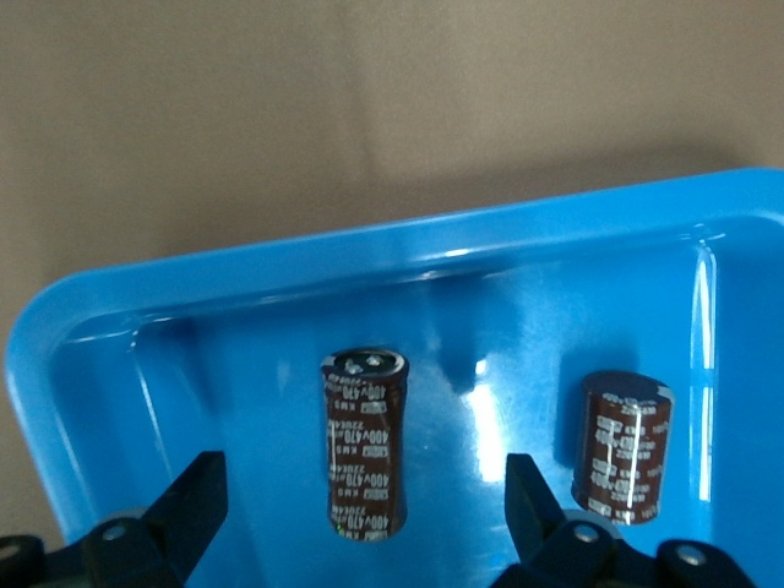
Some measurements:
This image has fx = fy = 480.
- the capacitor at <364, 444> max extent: 6.6 centimeters.
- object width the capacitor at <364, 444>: 2.4 centimeters.
